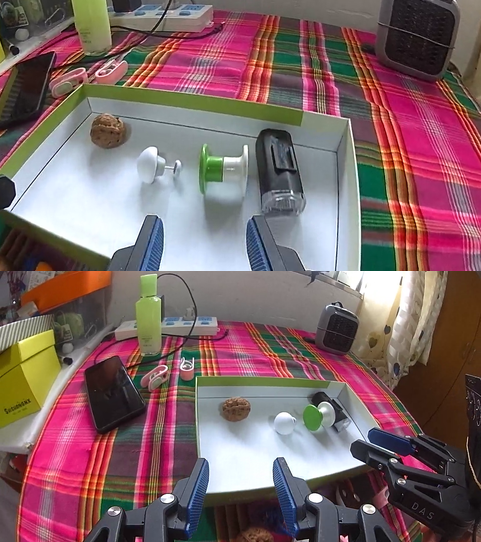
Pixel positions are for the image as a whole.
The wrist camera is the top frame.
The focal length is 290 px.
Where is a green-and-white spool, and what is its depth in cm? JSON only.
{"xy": [222, 168], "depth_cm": 18.9}
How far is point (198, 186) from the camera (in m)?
0.208
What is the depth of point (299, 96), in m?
0.286
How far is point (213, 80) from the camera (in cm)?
31.4
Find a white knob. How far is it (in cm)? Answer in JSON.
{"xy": [153, 163], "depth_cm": 19.7}
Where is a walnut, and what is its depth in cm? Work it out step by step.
Pixel: (109, 130)
Endpoints: (106, 148), (111, 115)
Span in pixels = sqrt((111 - 106)^2 + (148 - 115)^2) = 33 px
Real span ≈ 2.8 cm
Depth = focal length * real span / span in pixels = 290 * 2.8 / 33 = 24.6 cm
